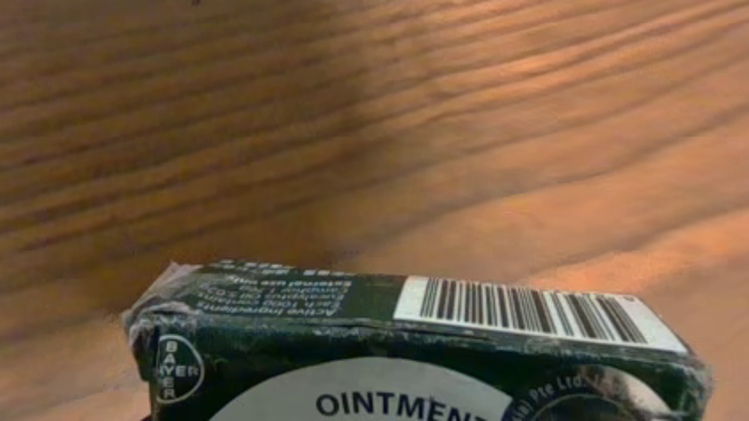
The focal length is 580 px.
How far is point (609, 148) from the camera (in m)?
0.184
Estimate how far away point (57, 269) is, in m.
0.138
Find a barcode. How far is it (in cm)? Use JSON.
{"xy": [609, 318], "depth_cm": 7.2}
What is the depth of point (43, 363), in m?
0.136
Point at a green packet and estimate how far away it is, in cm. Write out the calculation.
Pixel: (396, 409)
Edges: (153, 405), (703, 405)
Span in the image = 703 - 153 = 550 px
Real span ≈ 6.0 cm
Depth = focal length * real span / span in the image = 580 * 6.0 / 550 = 6.3 cm
